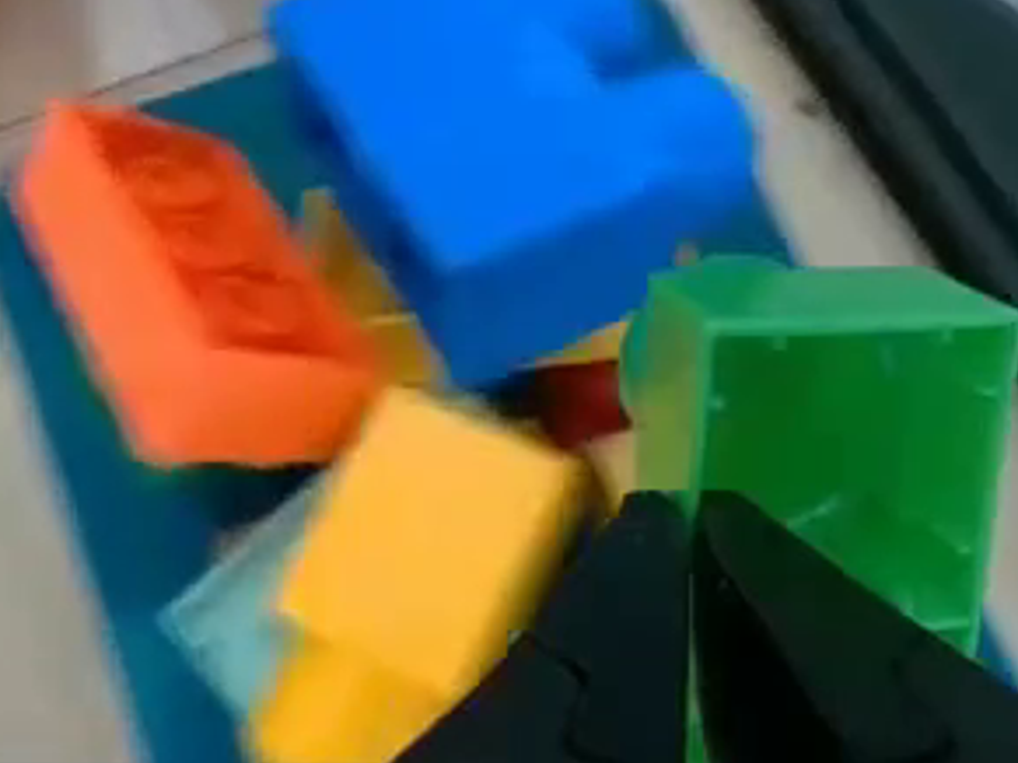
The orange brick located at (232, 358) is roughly 3.4 cm across.
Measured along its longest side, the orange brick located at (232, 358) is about 6.2 cm.
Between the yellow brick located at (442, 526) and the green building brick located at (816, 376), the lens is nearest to the green building brick.
